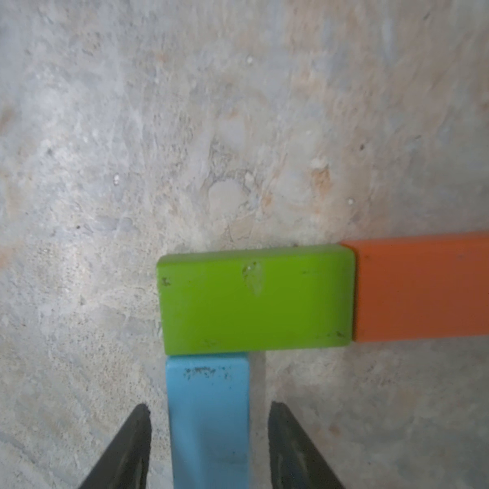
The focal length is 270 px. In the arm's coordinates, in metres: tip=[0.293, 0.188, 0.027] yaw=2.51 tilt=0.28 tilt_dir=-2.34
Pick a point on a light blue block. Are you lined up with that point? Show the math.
Light blue block: pixel (208, 380)
Going straight down, the gripper lands at: (210, 415)
Error right in the image ≈ -0.001 m
Error up in the image ≈ 0.012 m
Image right, in the arm's axes = (cos(yaw), sin(yaw)) = (cos(2.51), sin(2.51)) = (-0.807, 0.590)
Image up, in the arm's axes = (-sin(yaw), cos(yaw)) = (-0.590, -0.807)
Move = error right × image right + error up × image up = -0.001 × (-0.807, 0.590) + 0.012 × (-0.590, -0.807) = (-0.006, -0.010) m
New position = tip + move = (0.293, 0.188) + (-0.006, -0.010) = (0.287, 0.178) m
Distance to move = √((-0.006)² + (-0.010)²) = 0.012 m
Lined up (within 0.02 m)? 0.012 < 0.02, so yes
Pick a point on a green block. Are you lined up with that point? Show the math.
Green block: pixel (254, 300)
Going straight down, the gripper lands at: (210, 415)
Error right in the image ≈ 0.013 m
Error up in the image ≈ 0.039 m
Image right, in the arm's axes = (cos(yaw), sin(yaw)) = (cos(2.51), sin(2.51)) = (-0.807, 0.590)
Image up, in the arm's axes = (-sin(yaw), cos(yaw)) = (-0.590, -0.807)
Move = error right × image right + error up × image up = 0.013 × (-0.807, 0.590) + 0.039 × (-0.590, -0.807) = (-0.034, -0.024) m
New position = tip + move = (0.293, 0.188) + (-0.034, -0.024) = (0.259, 0.164) m
Distance to move = √((-0.034)² + (-0.024)²) = 0.042 m
Lined up (within 0.02 m)? 0.042 ≥ 0.02, so no
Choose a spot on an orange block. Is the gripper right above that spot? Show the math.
Orange block: pixel (456, 288)
Going straight down, the gripper lands at: (210, 415)
Error right in the image ≈ 0.075 m
Error up in the image ≈ 0.044 m
Image right, in the arm's axes = (cos(yaw), sin(yaw)) = (cos(2.51), sin(2.51)) = (-0.807, 0.590)
Image up, in the arm's axes = (-sin(yaw), cos(yaw)) = (-0.590, -0.807)
Move = error right × image right + error up × image up = 0.075 × (-0.807, 0.590) + 0.044 × (-0.590, -0.807) = (-0.086, 0.009) m
New position = tip + move = (0.293, 0.188) + (-0.086, 0.009) = (0.207, 0.197) m
Distance to move = √((-0.086)² + 0.009²) = 0.086 m
Lined up (within 0.02 m)? 0.086 ≥ 0.02, so no
